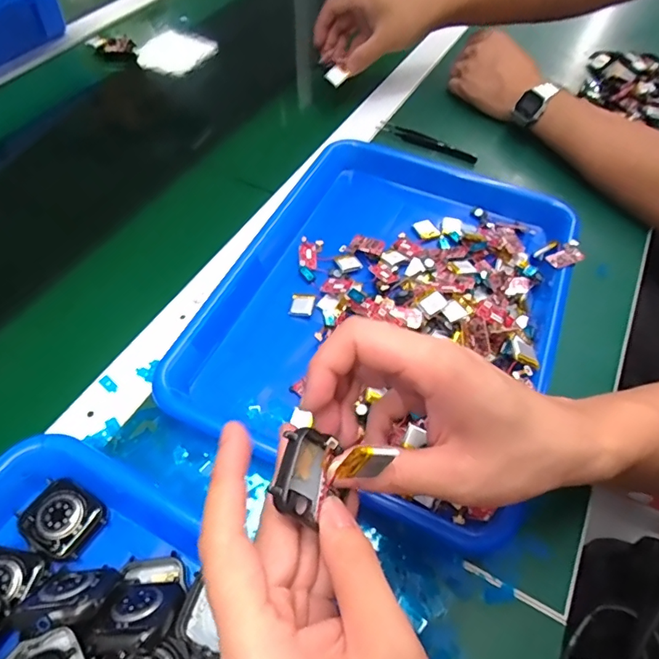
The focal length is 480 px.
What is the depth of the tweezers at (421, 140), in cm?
54.1
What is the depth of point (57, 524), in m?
0.281
